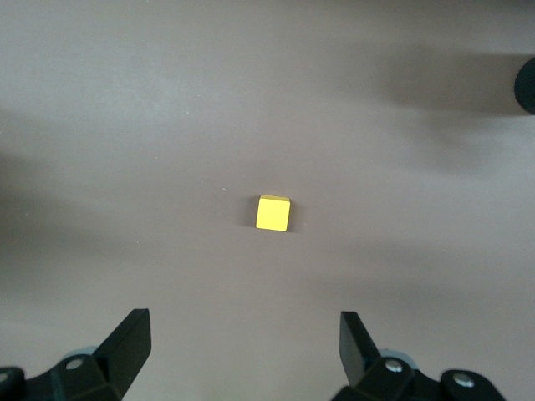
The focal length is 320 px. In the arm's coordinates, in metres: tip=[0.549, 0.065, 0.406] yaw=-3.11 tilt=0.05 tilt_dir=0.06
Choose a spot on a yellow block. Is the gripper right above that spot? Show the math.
Yellow block: pixel (272, 214)
Where the gripper would land: (270, 212)
Error right in the image ≈ 0.003 m
Error up in the image ≈ -0.003 m
Image right, in the arm's axes = (cos(yaw), sin(yaw)) = (cos(-3.11), sin(-3.11)) = (-1.000, -0.032)
Image up, in the arm's axes = (-sin(yaw), cos(yaw)) = (0.032, -1.000)
Move = error right × image right + error up × image up = 0.003 × (-1.000, -0.032) + (-0.003) × (0.032, -1.000) = (-0.003, 0.003) m
Goal = tip + move = (0.549, 0.065) + (-0.003, 0.003) = (0.546, 0.068) m
Length of the move = √((-0.003)² + 0.003²) = 0.004 m
Lined up (within 0.02 m)? 0.004 < 0.02, so yes
